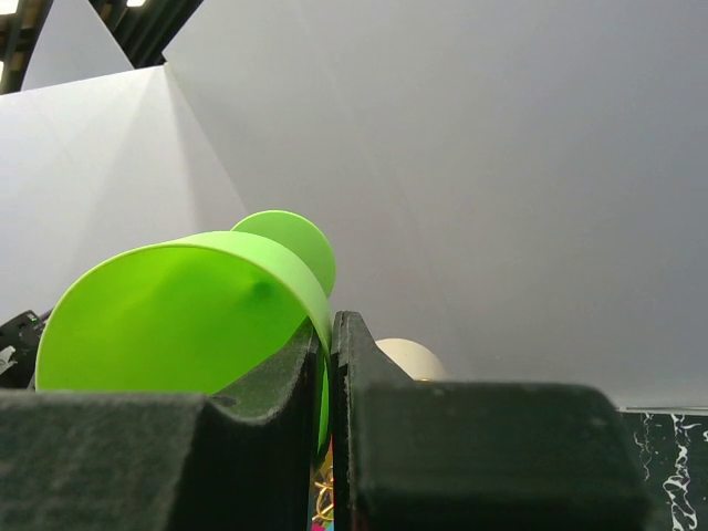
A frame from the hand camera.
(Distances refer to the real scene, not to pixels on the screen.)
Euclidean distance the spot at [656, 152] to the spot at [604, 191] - 7.9 cm.
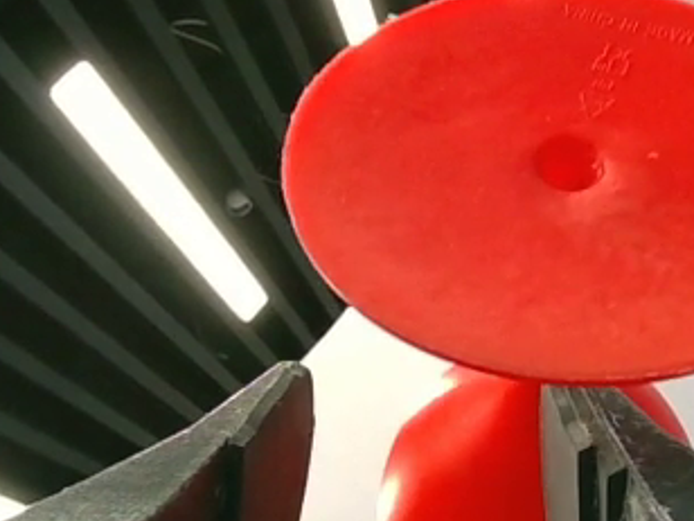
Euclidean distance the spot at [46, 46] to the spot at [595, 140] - 227.7 cm.
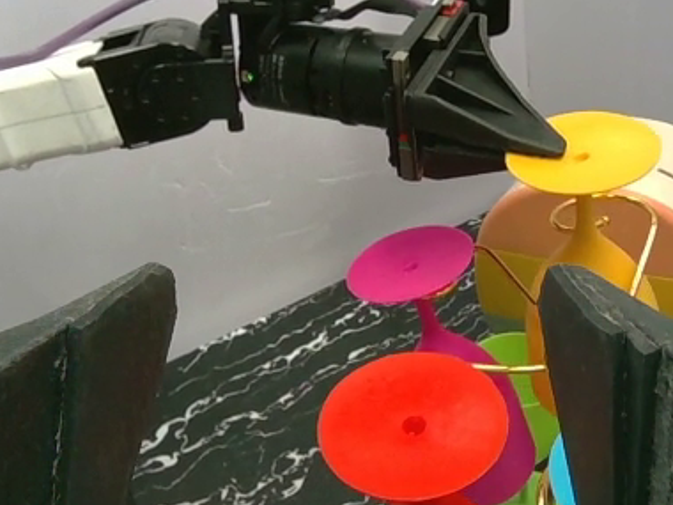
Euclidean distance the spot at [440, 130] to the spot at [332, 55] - 8.5 cm.
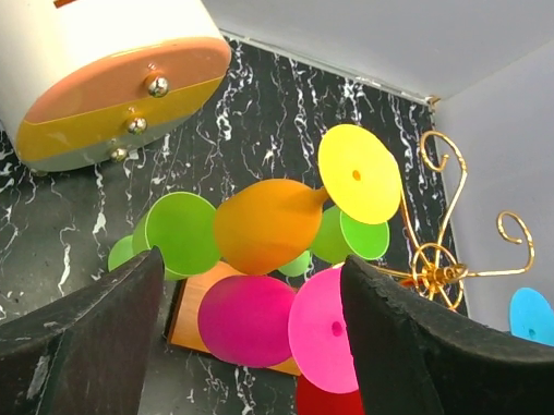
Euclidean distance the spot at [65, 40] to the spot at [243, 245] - 21.7 cm.
